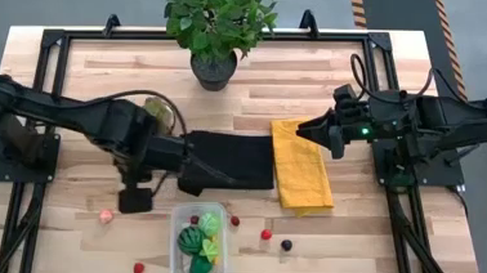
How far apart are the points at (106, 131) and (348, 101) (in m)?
0.45
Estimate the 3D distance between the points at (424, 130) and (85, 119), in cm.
57.7
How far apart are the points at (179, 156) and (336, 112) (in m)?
0.38
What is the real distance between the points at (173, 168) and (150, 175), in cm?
13.5
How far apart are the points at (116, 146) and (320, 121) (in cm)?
44.8
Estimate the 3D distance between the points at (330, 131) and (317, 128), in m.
0.07
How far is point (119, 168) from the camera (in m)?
0.73
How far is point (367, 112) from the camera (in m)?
0.79
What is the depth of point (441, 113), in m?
0.74
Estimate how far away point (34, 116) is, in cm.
61.9
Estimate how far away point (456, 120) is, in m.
0.73
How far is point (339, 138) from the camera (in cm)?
73.8
